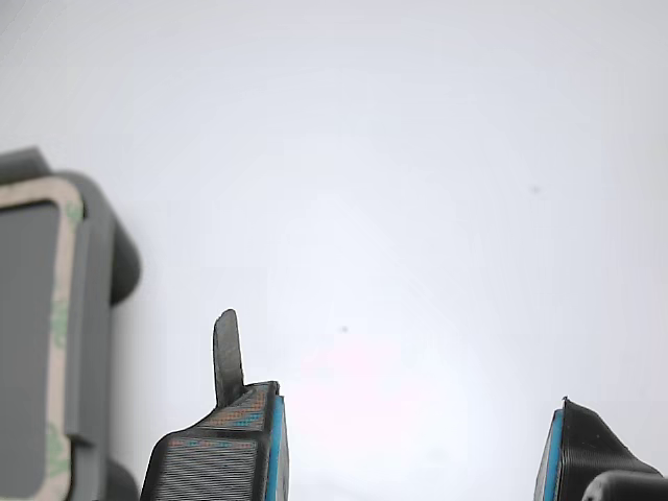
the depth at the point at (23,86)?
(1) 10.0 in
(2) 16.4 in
2
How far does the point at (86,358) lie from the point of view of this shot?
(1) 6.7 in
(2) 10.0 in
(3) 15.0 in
2
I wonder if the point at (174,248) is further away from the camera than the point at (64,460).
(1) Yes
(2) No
1
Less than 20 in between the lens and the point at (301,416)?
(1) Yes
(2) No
1
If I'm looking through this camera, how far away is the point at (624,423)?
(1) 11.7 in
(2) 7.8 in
1
